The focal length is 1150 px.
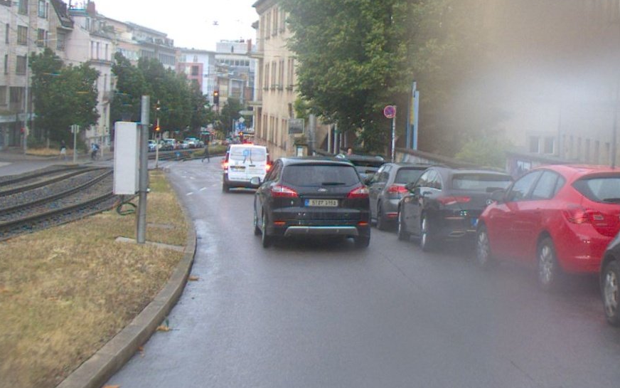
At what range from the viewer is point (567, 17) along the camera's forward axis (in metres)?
70.9

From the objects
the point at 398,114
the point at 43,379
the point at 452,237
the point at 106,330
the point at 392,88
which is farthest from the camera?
the point at 392,88

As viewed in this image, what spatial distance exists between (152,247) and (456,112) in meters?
32.7

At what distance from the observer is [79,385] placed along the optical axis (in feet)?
24.0

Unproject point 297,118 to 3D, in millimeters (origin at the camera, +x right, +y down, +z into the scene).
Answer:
(-737, -4332, 69790)

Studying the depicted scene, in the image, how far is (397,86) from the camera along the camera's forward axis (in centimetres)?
4483

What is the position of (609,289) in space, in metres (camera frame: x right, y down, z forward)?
(2.90, 0.89, 10.94)

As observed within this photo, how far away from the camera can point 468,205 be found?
59.9ft

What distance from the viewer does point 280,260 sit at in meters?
17.4

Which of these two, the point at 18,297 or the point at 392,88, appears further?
the point at 392,88

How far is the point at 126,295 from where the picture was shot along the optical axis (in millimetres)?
11256

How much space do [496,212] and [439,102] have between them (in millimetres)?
30725

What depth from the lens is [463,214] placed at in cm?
1818

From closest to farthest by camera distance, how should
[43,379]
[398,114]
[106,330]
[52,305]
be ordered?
[43,379] < [106,330] < [52,305] < [398,114]

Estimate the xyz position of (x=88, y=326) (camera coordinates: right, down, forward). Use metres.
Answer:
(-1.73, 0.99, 9.31)

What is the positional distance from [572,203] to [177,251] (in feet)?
19.8

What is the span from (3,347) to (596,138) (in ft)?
182

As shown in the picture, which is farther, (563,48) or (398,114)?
(563,48)

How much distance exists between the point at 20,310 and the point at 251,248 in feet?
29.7

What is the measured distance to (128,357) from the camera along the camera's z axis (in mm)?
8529

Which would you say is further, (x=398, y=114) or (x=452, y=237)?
(x=398, y=114)

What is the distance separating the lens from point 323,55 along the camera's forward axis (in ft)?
149

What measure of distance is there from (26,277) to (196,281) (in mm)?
2901
